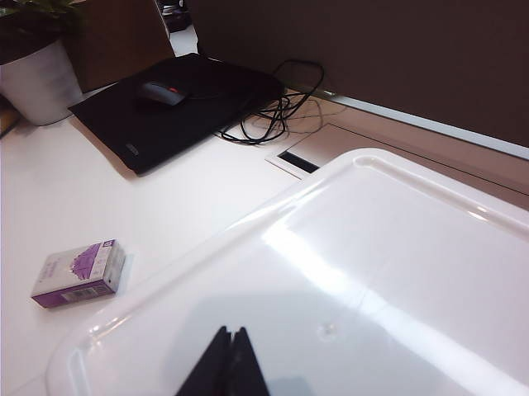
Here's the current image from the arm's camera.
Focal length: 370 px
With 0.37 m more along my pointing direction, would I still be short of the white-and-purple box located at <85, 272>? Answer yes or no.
No
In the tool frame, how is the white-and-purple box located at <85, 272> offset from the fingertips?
The gripper should go 17.2 cm left, 17.1 cm down and 20.6 cm forward.
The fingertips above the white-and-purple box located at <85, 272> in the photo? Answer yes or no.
No.
